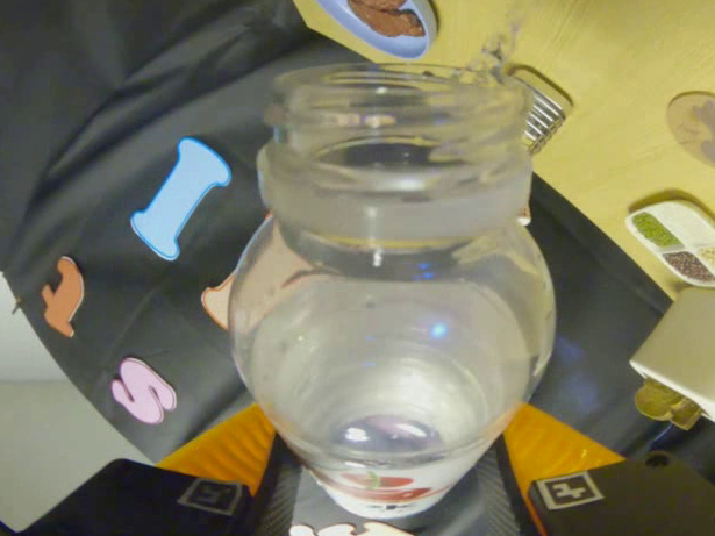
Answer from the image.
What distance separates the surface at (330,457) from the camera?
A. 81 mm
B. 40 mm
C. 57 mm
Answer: A
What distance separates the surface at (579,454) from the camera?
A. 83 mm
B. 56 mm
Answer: A
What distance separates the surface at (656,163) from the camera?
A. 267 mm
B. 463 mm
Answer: A
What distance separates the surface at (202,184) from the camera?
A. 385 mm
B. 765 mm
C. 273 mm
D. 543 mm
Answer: B
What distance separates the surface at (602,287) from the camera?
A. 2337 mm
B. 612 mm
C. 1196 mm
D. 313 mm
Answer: B
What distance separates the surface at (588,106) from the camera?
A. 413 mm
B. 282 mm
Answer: B
